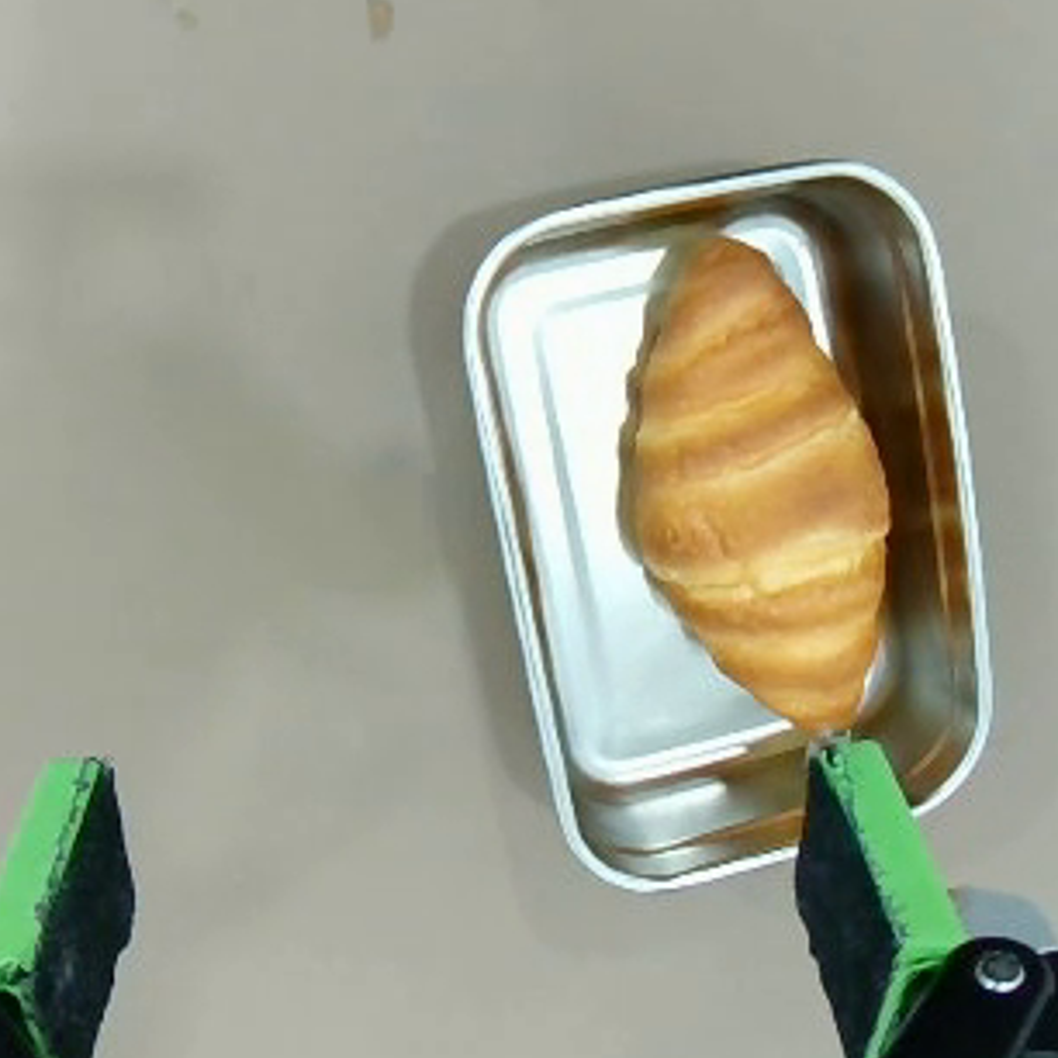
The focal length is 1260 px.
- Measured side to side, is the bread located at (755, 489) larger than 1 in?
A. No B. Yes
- B
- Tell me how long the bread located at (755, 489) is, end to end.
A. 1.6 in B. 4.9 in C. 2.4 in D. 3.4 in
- B
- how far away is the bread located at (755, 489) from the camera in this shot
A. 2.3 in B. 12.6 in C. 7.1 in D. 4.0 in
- B
